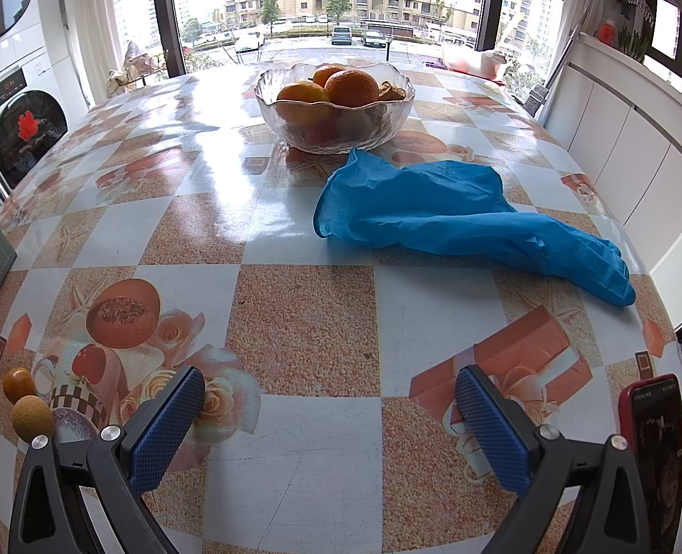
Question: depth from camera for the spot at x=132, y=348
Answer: 113 millimeters

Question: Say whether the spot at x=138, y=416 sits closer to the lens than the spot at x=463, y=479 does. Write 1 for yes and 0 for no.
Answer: 1

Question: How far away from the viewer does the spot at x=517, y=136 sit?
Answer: 257 millimeters

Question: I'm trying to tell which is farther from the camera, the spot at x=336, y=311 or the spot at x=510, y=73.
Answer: the spot at x=510, y=73

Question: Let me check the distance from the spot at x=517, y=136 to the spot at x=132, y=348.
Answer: 375 millimeters

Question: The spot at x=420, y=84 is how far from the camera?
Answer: 331 millimeters

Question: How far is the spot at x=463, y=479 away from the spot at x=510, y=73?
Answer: 2475 millimeters

